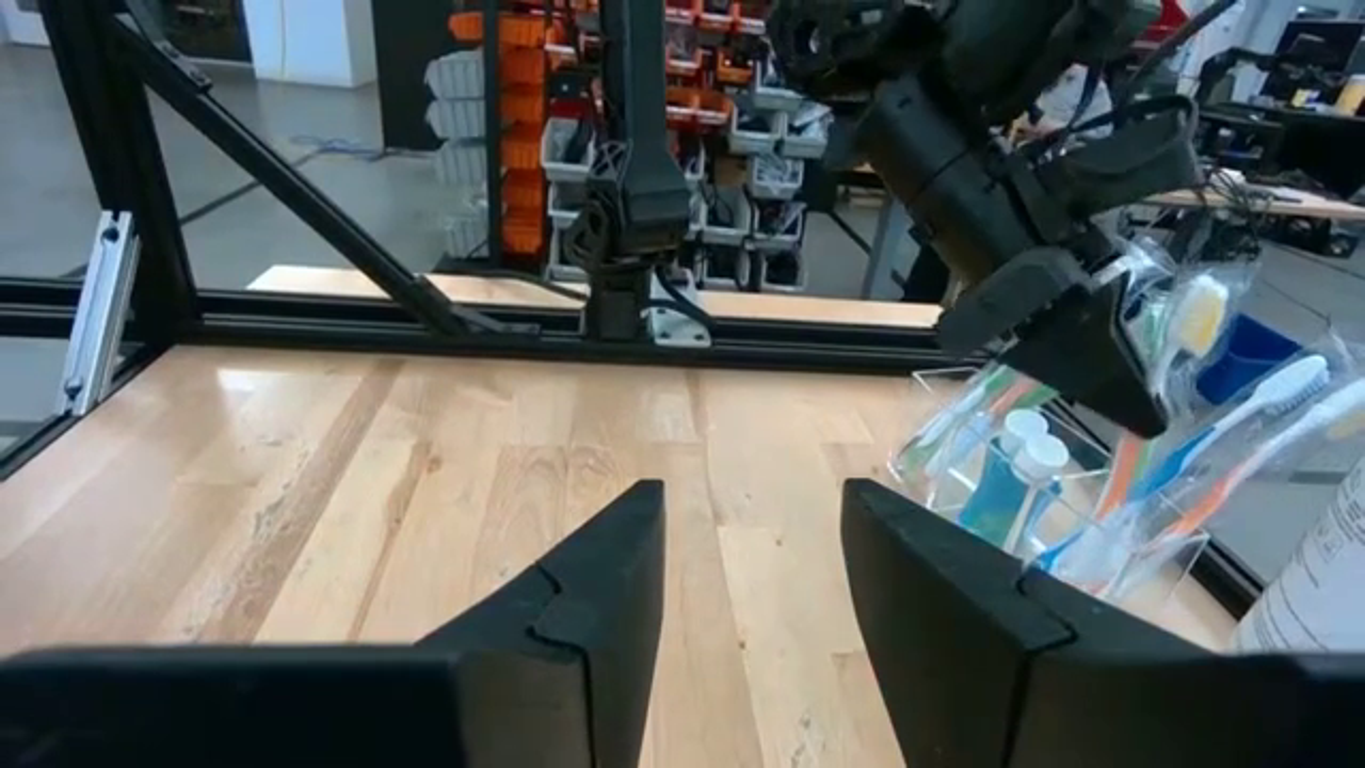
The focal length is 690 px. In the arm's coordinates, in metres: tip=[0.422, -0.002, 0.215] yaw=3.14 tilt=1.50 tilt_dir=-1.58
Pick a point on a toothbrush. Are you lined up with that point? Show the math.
Toothbrush: at (1302, 380)
Spot straight below the gripper: below the image
Gap right in the image: about 0.265 m
Gap up in the image: about 0.182 m
Image right, in the arm's axes = (cos(yaw), sin(yaw)) = (cos(3.14), sin(3.14)) = (-1.000, 0.002)
Image up, in the arm's axes = (-sin(yaw), cos(yaw)) = (-0.002, -1.000)
Move = gap right * image right + gap up * image up = 0.265 * (-1.000, 0.002) + 0.182 * (-0.002, -1.000) = (-0.265, -0.181) m
New position = tip + move = (0.422, -0.002) + (-0.265, -0.181) = (0.157, -0.183) m
Length of the move = sqrt((-0.265)^2 + (-0.181)^2) = 0.321 m
Lined up (within 0.02 m)? 0.321 >= 0.02, so no
